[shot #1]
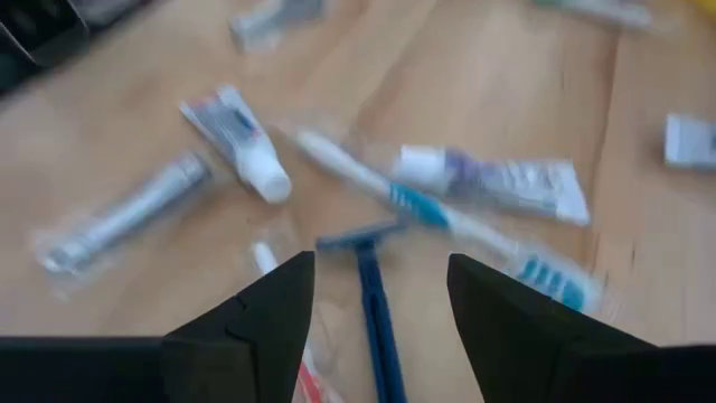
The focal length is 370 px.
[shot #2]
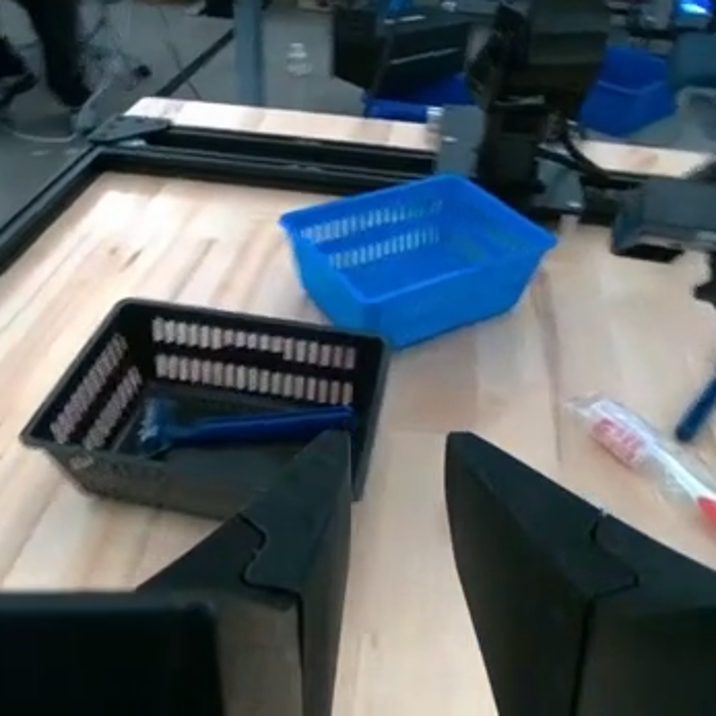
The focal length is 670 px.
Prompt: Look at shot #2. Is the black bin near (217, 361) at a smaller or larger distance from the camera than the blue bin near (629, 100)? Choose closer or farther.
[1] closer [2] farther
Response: 1

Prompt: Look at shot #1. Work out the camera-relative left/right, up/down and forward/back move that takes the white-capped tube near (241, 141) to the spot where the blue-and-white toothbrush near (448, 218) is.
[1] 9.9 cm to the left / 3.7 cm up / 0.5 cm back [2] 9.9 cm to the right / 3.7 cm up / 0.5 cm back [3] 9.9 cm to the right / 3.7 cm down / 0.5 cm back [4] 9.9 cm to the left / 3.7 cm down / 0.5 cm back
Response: 3

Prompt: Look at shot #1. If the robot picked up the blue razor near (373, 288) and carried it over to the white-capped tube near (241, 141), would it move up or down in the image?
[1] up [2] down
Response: 1

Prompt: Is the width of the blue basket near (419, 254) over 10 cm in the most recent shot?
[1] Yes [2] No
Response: 1

